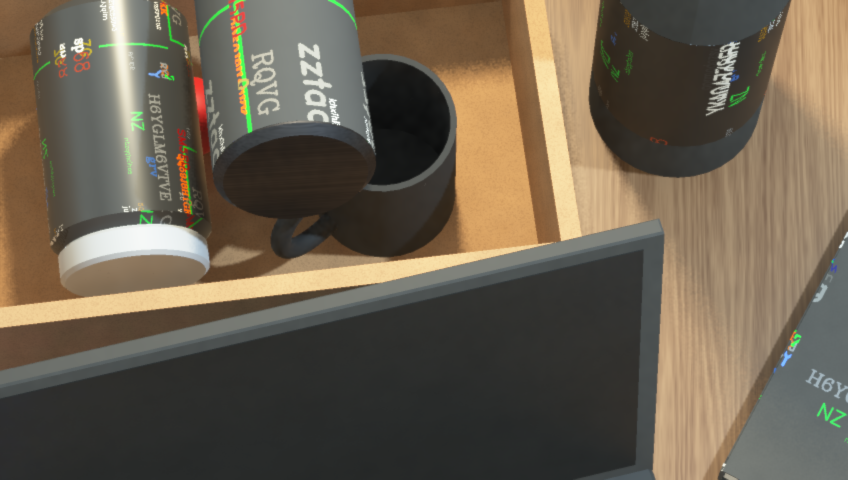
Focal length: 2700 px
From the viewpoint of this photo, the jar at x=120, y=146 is one hundred twenty-six centimetres away.
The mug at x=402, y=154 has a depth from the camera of one hundred thirty-six centimetres.
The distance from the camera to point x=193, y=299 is one hundred twenty-one centimetres.
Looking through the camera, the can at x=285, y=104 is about one hundred nineteen centimetres away.
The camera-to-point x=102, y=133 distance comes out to one hundred twenty-six centimetres.
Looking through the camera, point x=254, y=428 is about one hundred seventeen centimetres away.
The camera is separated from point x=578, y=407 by one hundred twenty-three centimetres.
